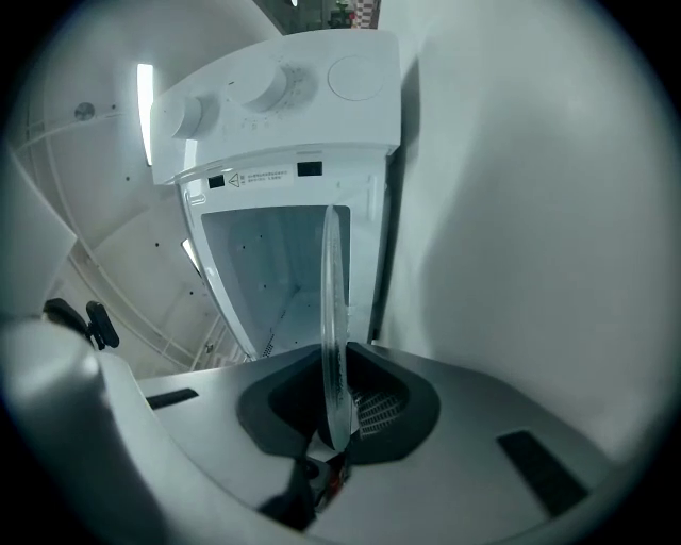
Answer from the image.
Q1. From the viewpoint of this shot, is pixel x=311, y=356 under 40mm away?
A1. No.

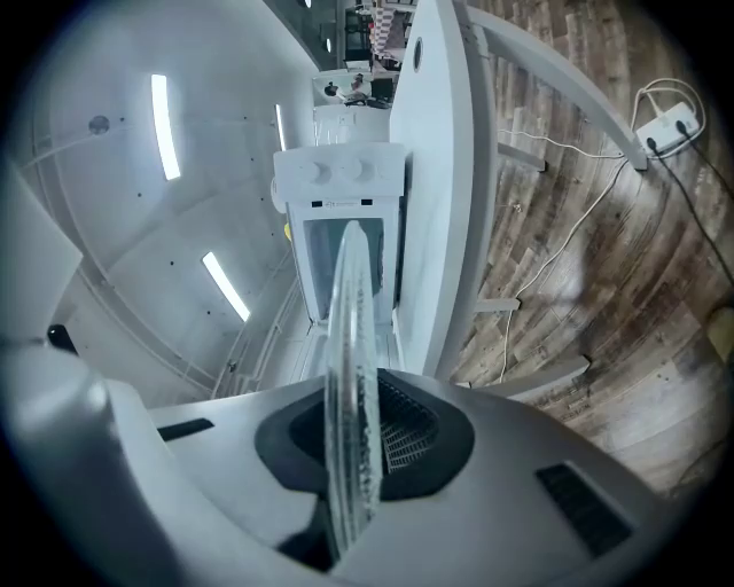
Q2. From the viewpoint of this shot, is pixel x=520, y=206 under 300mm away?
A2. No.

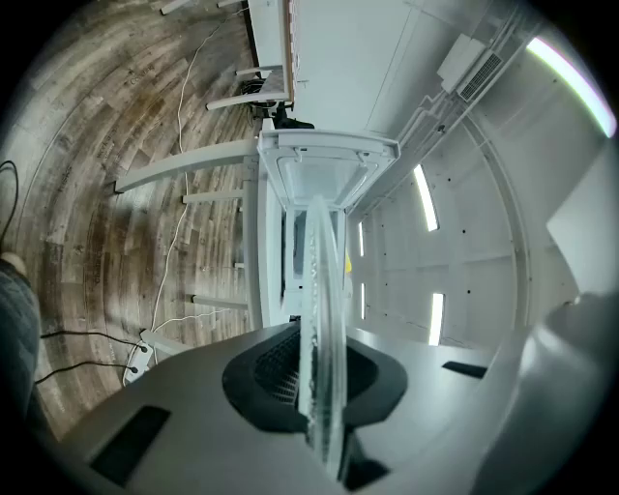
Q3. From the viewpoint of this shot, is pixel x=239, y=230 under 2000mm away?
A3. Yes.

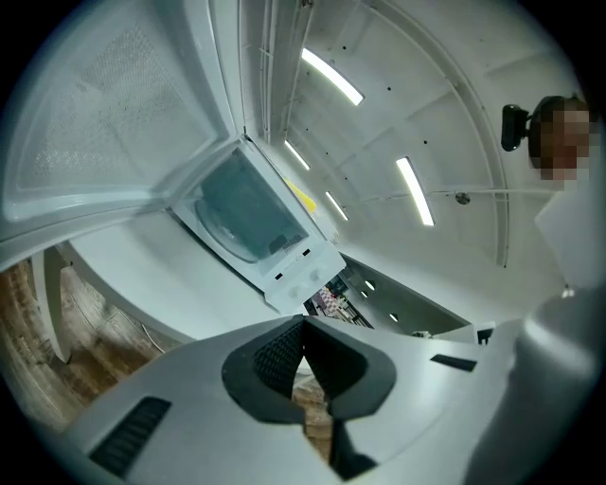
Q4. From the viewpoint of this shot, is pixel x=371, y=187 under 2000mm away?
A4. No.

